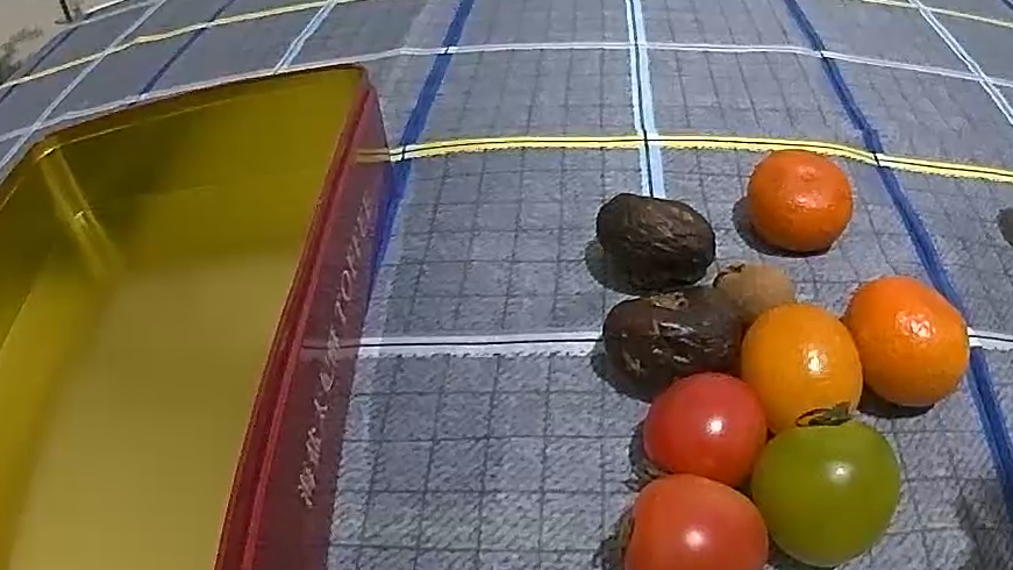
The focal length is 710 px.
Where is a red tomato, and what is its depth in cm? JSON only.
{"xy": [694, 533], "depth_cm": 15.3}
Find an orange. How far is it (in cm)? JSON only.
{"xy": [798, 355], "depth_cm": 18.1}
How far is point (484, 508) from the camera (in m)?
0.187
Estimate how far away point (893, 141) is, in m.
0.293
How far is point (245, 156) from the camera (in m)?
0.275
